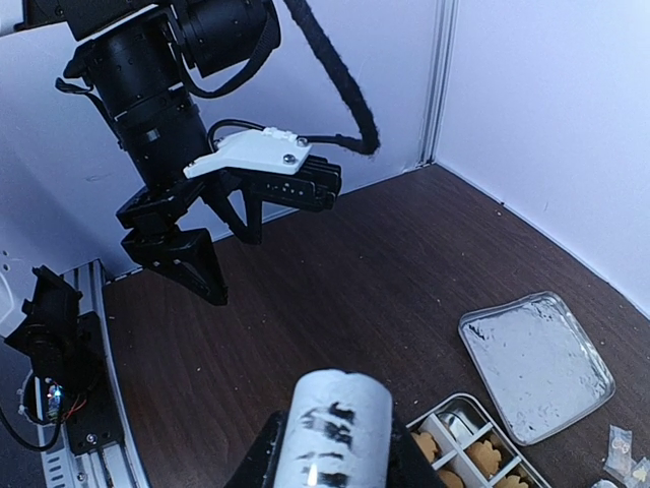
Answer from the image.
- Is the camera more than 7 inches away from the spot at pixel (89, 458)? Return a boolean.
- True
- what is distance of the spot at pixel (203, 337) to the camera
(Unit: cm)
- 39.5 centimeters
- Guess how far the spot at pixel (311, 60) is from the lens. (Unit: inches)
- 19.5 inches
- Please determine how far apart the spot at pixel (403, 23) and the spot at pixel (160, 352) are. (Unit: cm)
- 66.1 centimeters
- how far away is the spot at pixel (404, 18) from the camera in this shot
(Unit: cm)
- 53.6 centimeters
